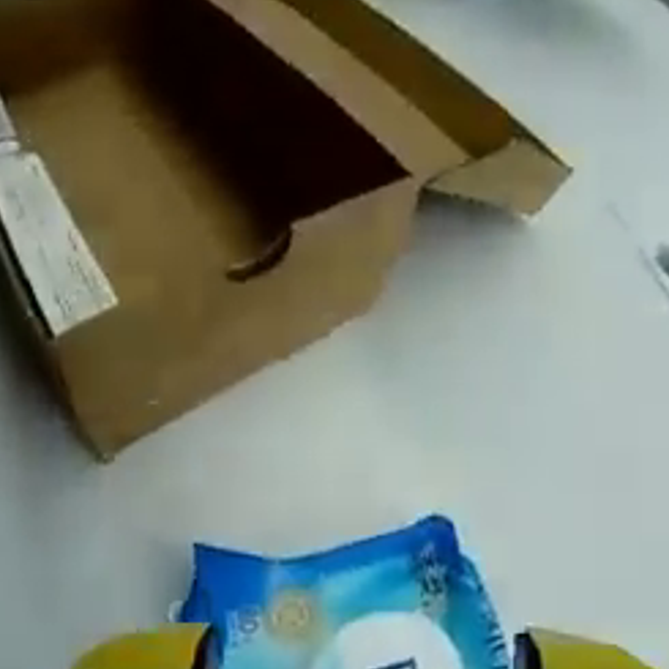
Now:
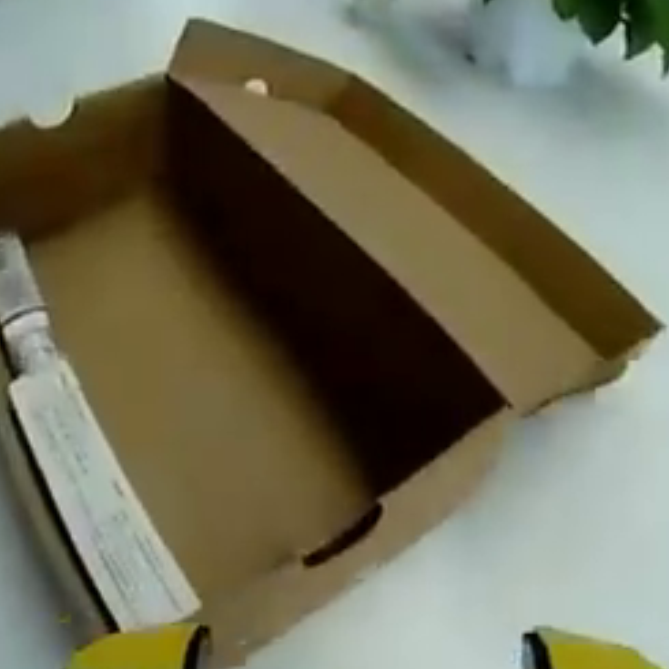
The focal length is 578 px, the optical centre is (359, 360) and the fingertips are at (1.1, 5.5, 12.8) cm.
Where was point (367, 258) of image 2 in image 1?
[303, 75]
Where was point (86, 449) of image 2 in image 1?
[48, 216]
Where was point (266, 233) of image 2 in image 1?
[218, 76]
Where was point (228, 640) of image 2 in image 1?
[139, 399]
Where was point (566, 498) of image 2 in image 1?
[479, 311]
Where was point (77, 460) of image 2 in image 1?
[40, 224]
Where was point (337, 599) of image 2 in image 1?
[250, 378]
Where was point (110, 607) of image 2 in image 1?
[52, 324]
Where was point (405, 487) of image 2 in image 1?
[317, 218]
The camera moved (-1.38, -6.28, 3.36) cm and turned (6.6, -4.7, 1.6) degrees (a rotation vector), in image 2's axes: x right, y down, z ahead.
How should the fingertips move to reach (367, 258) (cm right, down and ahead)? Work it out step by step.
In image 1: (303, 75)
Lens distortion: too large to triangulate
Depth by eye: about 23.2 cm
Right of the camera = (x - centre x) * depth / focal length = (367 - 359) * 23.2 / 578 = 0.3 cm
Down from the camera = (y - centre y) * depth / focal length = (258 - 360) * 23.2 / 578 = -4.1 cm
Offset = (right, down, depth) - fingertips = (0.3, -4.1, 23.2) - (1.1, 5.5, 12.8) = (-0.8, -9.6, 10.4) cm
If I closed now, would that point be between the fingertips? no
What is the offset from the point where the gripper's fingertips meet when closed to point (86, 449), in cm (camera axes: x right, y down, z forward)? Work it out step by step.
In image 1: (48, 216)
Lens distortion: too large to triangulate
Depth by eye: about 18.7 cm
Right of the camera: about -9.7 cm
Down from the camera: about 3.1 cm
Offset = (right, down, depth) - fingertips = (-9.7, 3.1, 18.7) - (1.1, 5.5, 12.8) = (-10.8, -2.4, 5.9) cm
If I closed now, would that point be between the fingertips? no
